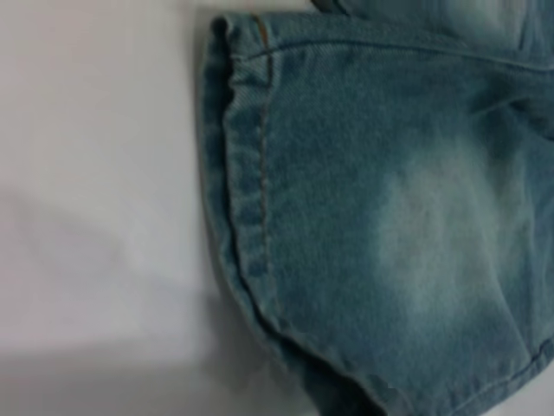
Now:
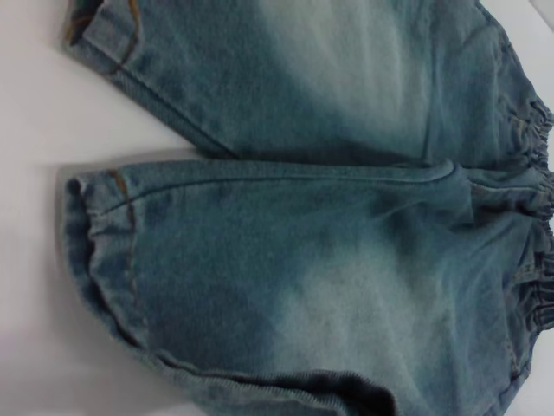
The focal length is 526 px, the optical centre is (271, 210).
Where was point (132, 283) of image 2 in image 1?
[263, 141]
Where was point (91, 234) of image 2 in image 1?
[232, 81]
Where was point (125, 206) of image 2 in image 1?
[266, 57]
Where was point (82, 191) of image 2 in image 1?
[228, 33]
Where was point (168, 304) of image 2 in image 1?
[292, 166]
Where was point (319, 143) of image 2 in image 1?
[425, 29]
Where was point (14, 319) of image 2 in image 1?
[164, 154]
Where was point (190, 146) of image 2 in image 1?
[312, 10]
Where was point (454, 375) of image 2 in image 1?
[530, 287]
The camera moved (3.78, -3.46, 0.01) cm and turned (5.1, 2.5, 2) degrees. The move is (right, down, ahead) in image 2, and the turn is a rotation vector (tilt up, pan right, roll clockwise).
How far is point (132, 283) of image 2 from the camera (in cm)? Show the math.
Match in image 1: (263, 141)
Lens distortion: small
Without the rotation = (263, 141) rotated by (-5.1, -2.5, -2) degrees = (239, 189)
Shift in x = 239 - 132 = 107 px
Pixels from centre = 239 - 271 = -32 px
Depth = (focal length * move right - pixels from centre * move ahead) / shift = (526 * 3.78 - (-32) * 0.01) / 107 = (1988.28 - (-0.32)) / 107 = 1988.6 / 107 = 18.6 cm
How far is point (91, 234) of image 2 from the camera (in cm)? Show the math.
Match in image 1: (232, 81)
Lens distortion: small
Without the rotation = (232, 81) rotated by (-5.1, -2.5, -2) degrees = (206, 131)
Shift in x = 206 - 91 = 115 px
Pixels from centre = 206 - 271 = -65 px
Depth = (focal length * move right - pixels from centre * move ahead) / shift = (526 * 3.78 - (-65) * 0.01) / 115 = (1988.28 - (-0.65)) / 115 = 1988.93 / 115 = 17.3 cm
